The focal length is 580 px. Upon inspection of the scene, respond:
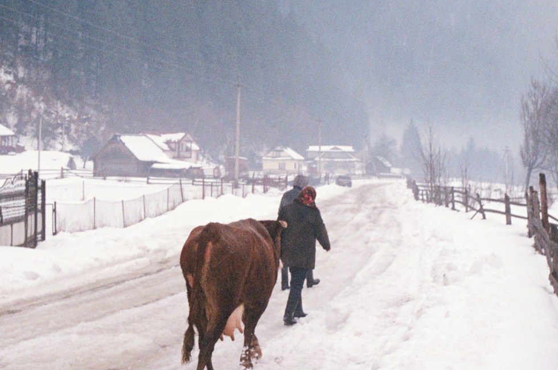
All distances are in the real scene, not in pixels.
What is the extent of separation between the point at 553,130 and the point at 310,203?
36061mm

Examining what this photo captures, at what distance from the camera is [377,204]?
36208 millimetres

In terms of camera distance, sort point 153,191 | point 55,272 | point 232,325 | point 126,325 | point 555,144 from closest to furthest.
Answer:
point 232,325 < point 126,325 < point 55,272 < point 555,144 < point 153,191

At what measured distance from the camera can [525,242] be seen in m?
16.8

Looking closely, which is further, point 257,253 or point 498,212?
point 498,212

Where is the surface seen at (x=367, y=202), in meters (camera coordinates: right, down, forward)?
(5.58, 1.14, 37.07)

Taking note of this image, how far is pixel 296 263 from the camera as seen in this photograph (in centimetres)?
833

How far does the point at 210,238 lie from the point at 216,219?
17.2 metres

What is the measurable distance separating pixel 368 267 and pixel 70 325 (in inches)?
279

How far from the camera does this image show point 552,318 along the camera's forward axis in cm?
771

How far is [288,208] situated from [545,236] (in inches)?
206

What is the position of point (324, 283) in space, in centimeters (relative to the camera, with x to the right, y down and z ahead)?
(88, 192, 1145)

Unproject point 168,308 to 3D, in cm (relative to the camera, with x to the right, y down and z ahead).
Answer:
(-172, 192, 909)

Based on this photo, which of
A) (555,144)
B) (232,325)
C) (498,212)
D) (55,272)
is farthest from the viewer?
(555,144)

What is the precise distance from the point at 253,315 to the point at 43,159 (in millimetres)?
72801

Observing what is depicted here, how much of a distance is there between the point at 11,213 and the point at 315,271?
7702 millimetres

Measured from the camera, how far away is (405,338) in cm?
702

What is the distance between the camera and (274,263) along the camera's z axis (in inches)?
270

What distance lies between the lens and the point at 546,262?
42.3 feet

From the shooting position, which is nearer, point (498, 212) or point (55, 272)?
point (55, 272)

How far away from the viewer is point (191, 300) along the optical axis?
18.3 ft

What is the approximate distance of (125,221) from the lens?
24.6 metres
